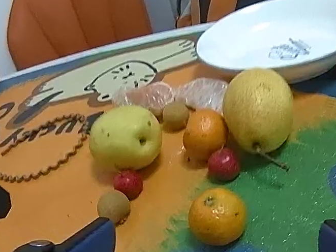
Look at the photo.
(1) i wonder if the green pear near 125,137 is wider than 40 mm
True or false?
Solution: true
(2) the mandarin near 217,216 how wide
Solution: 39 mm
